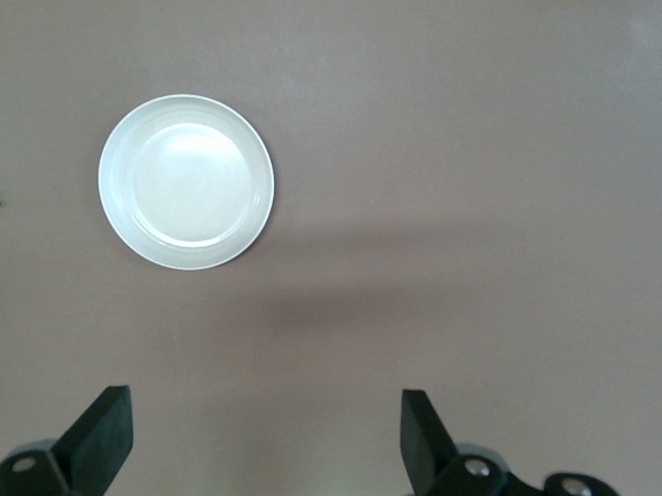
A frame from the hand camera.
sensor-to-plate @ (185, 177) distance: 53.5 centimeters
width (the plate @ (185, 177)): 19.8 centimeters
